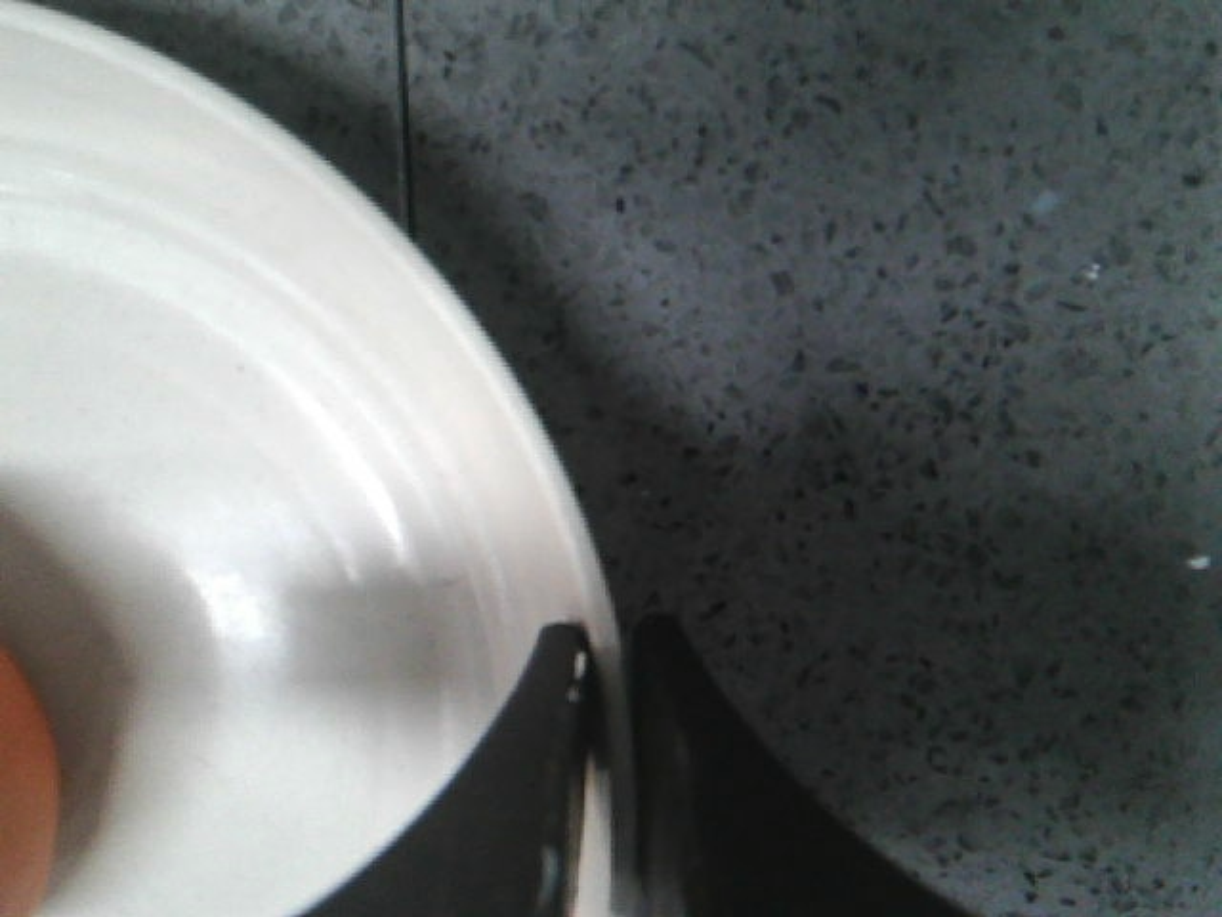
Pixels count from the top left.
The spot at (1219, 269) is 0 centimeters above the counter.
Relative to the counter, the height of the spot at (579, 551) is 2 centimeters.
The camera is 14 centimeters above the counter.
